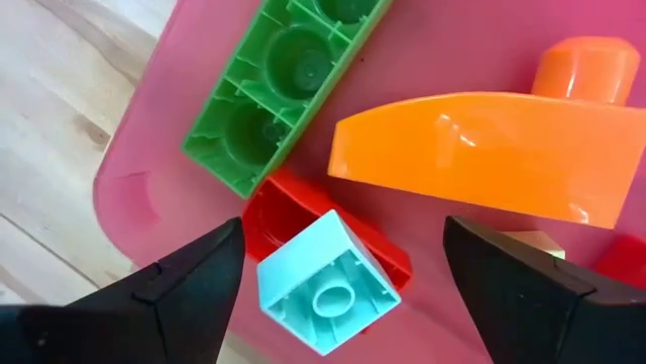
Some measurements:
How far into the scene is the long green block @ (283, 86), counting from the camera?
0.119 metres
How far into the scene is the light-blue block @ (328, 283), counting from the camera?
0.092 metres
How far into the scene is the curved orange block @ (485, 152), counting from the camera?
0.105 metres
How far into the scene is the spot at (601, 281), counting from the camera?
0.064 metres
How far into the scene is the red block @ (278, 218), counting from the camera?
0.122 metres
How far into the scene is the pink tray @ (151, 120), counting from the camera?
0.161 metres
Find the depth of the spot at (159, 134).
0.162 metres
